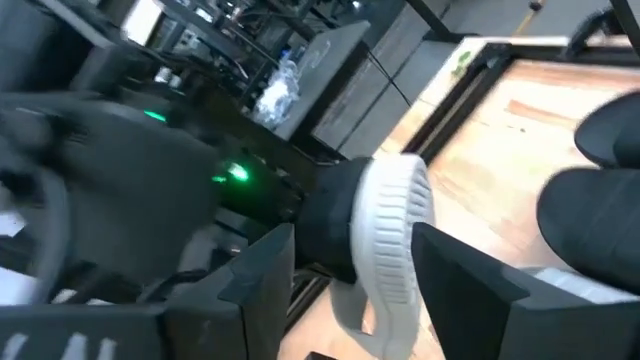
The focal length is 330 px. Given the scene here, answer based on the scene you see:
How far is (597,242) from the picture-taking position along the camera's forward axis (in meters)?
0.24

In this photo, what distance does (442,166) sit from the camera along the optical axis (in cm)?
56.2

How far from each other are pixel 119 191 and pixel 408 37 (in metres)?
3.37

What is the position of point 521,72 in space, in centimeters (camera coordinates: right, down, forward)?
(32.1, -17.8, 52.9)

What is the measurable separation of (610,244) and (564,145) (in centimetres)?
21.7

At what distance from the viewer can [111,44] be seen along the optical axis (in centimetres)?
12.1

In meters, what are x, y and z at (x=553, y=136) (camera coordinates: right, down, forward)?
(0.299, -0.058, 0.423)

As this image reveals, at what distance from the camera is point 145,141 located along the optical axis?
11.3cm

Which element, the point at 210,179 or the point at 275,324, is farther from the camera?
the point at 210,179

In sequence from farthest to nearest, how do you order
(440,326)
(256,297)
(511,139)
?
1. (511,139)
2. (440,326)
3. (256,297)

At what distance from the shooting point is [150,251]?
12.1cm

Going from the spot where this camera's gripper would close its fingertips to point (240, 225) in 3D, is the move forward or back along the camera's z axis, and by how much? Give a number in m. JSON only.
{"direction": "forward", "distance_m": 0.073}

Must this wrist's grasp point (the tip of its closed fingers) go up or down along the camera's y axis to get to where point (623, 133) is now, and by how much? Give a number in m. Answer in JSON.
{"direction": "up", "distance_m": 0.058}

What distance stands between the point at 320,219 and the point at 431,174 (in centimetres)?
44.8

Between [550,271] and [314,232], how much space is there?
213 millimetres

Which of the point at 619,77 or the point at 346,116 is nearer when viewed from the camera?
the point at 619,77

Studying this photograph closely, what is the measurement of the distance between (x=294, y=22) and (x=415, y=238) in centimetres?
138.3

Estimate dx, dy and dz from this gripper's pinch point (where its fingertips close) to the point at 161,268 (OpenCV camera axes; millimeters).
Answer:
(-73, 15, 14)

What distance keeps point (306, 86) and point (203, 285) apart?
999mm

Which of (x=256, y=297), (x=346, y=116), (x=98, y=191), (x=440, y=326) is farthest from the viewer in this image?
(x=346, y=116)

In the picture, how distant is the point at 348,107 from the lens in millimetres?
3334

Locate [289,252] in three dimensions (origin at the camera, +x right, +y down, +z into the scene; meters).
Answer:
(-0.010, 0.020, 0.092)

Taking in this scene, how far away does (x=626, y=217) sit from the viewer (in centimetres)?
23.0

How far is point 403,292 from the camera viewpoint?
15.2 cm

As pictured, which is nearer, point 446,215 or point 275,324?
point 275,324

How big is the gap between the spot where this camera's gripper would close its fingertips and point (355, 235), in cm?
4.4

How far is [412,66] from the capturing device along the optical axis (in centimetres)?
269.7
